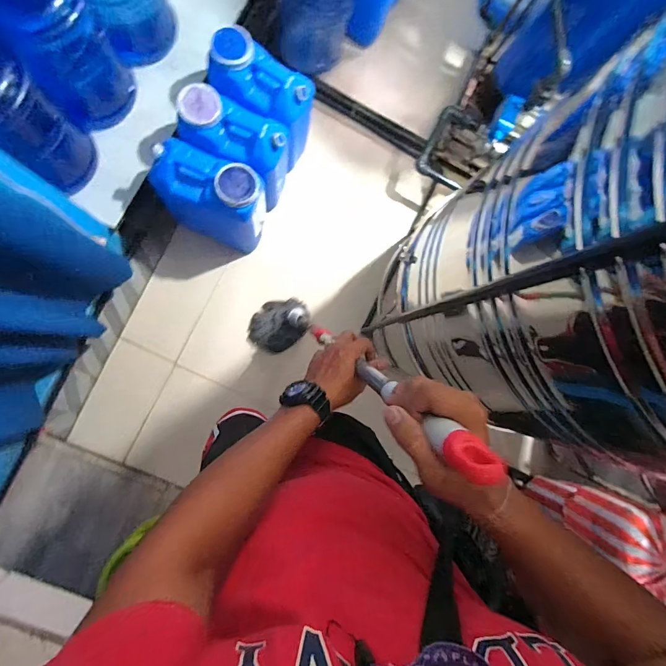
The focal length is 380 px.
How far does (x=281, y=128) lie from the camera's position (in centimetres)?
115.8

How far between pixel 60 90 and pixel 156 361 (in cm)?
85.1

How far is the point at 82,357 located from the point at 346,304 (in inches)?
38.43

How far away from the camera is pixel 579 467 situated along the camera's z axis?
4.812 feet

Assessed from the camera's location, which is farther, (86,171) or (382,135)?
(382,135)

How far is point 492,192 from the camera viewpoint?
0.686m

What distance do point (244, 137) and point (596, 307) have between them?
1065 millimetres

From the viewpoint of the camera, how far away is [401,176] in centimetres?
156.3

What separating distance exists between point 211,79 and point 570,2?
3.396 feet

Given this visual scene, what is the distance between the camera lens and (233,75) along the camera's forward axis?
112.0 centimetres

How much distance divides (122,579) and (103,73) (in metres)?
1.338

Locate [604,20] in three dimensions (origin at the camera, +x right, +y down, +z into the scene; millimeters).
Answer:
(693, -799, 966)

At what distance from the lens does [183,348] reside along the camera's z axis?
143.1 cm

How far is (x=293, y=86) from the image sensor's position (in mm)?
1121

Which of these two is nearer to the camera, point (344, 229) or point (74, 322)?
point (74, 322)

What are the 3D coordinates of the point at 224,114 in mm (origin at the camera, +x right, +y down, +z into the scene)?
(-314, -631, 1094)

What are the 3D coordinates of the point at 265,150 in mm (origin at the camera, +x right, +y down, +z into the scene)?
(-199, -535, 1112)

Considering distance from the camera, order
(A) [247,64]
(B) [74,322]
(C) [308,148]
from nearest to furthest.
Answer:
1. (A) [247,64]
2. (B) [74,322]
3. (C) [308,148]

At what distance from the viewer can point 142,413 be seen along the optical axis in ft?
4.582

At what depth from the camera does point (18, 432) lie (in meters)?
1.243

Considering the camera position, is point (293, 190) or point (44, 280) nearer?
point (44, 280)

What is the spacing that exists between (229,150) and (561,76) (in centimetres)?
97.7

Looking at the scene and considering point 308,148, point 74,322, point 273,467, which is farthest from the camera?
point 308,148
